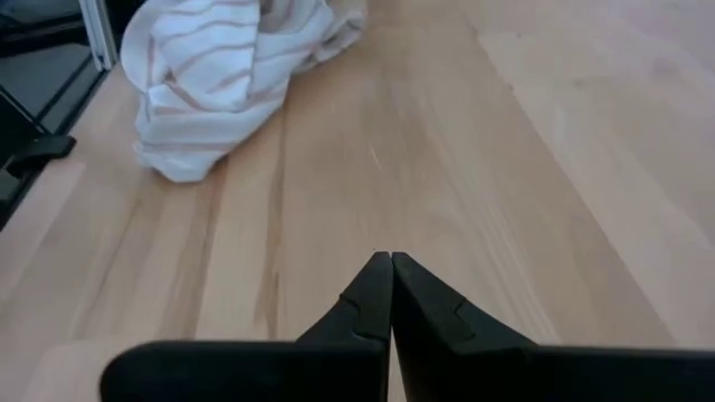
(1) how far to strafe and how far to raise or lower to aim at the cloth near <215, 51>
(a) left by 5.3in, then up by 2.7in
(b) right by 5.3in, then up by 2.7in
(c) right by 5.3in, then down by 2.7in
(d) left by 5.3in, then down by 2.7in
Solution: (a)
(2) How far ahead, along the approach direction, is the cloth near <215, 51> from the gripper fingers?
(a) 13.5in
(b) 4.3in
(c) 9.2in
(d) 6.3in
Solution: (c)
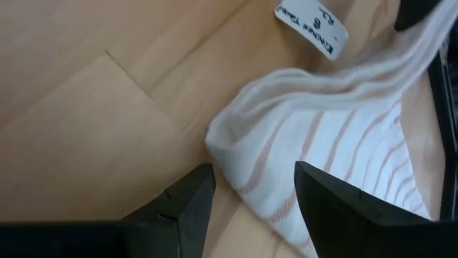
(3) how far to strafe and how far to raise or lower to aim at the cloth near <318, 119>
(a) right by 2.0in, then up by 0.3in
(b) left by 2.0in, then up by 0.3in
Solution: (a)
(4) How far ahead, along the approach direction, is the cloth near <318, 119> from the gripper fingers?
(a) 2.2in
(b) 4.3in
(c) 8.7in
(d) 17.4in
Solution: (a)
